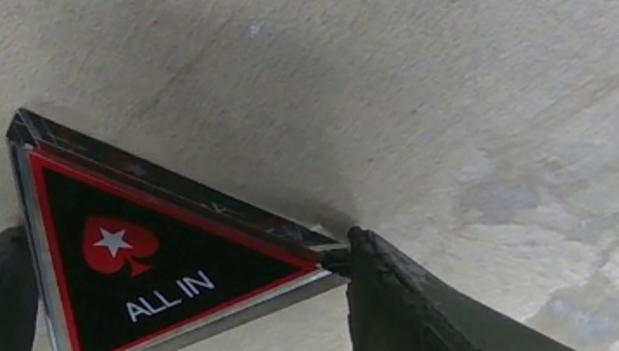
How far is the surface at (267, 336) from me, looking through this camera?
17.2 cm.

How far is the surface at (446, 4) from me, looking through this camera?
12.6 cm.

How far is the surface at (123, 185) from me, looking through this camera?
13.5 cm.

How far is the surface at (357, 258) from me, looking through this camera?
14.6 cm.

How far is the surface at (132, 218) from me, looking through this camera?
13.9 cm.

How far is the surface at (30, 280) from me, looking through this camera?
13.4 cm.

